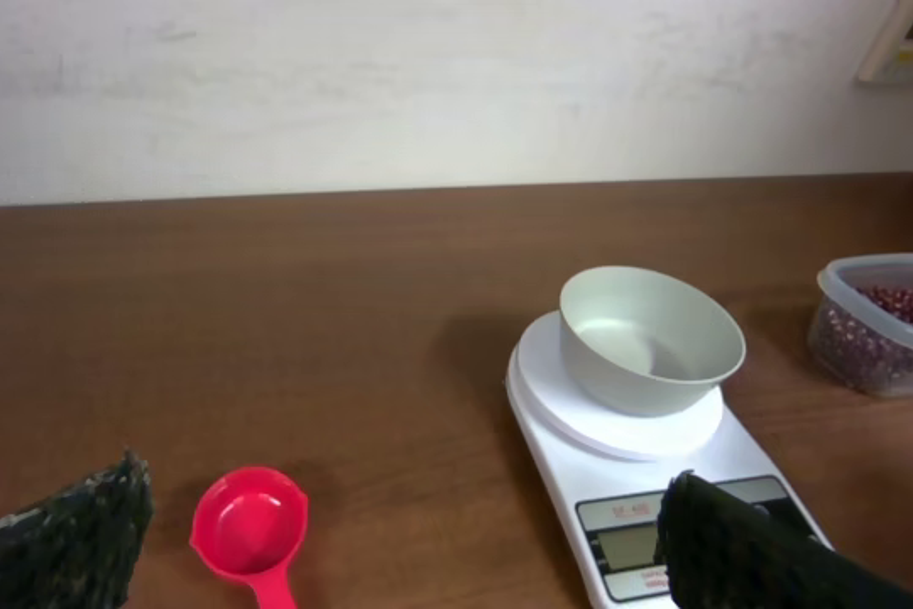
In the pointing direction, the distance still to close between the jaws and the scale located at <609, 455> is 7.9 inches.
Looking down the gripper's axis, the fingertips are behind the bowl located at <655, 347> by 11.1 inches.
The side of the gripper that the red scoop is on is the left.
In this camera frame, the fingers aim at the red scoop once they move down.
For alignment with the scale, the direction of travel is right.
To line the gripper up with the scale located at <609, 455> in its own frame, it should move 4.9 inches to the right and 6.6 inches down.
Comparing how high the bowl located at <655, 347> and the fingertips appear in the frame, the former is higher.
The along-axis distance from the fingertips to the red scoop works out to 5.8 inches.
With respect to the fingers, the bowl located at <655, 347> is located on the right.
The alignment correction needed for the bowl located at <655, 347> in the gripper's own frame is 7.1 inches to the right and 5.3 inches down.
